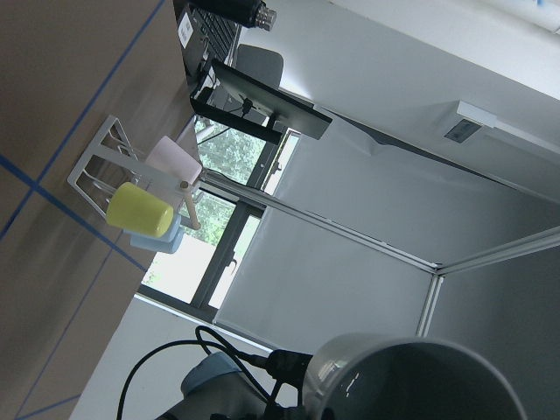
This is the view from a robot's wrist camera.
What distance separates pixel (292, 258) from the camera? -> Its depth is about 265.3 cm.
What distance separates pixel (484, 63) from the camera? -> Its depth is about 214.1 cm.
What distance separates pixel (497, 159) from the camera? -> Its depth is about 282.3 cm.
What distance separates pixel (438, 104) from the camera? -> Its depth is about 254.3 cm.
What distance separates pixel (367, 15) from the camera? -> Its depth is about 214.2 cm.
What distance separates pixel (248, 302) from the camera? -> Its depth is about 254.7 cm.
